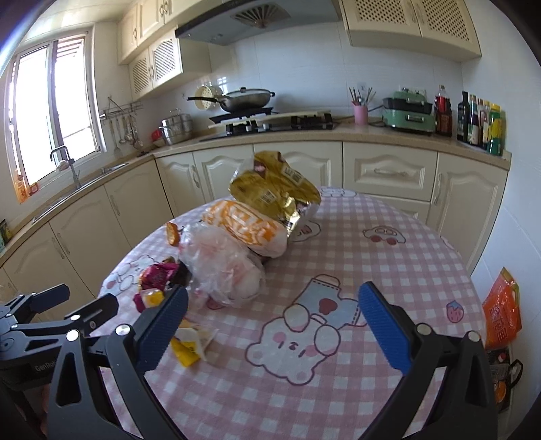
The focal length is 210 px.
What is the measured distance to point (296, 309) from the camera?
206mm

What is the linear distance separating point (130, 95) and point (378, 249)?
2175 mm

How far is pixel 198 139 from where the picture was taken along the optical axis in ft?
4.425

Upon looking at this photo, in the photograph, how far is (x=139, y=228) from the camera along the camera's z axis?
119.9 centimetres

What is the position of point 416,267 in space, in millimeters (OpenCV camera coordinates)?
(184, 52, 218)

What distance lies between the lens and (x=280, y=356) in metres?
0.160

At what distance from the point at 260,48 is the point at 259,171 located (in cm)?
137.2

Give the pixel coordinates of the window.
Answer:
[50, 101]

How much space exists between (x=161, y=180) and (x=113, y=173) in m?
0.387

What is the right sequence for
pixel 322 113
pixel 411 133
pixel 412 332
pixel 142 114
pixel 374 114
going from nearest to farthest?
pixel 412 332 < pixel 411 133 < pixel 322 113 < pixel 374 114 < pixel 142 114

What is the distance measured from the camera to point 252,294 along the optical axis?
21.6 cm

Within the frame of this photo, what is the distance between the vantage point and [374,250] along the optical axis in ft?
0.861

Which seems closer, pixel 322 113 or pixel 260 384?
pixel 260 384

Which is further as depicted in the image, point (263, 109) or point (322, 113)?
point (263, 109)

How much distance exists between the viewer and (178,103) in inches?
60.43

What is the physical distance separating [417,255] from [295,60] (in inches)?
54.49

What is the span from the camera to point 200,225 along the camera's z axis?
25.1 cm

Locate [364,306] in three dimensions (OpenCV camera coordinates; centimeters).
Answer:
(5.1, 4.4, 10.2)

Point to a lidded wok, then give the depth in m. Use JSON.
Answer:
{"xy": [248, 98], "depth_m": 1.011}
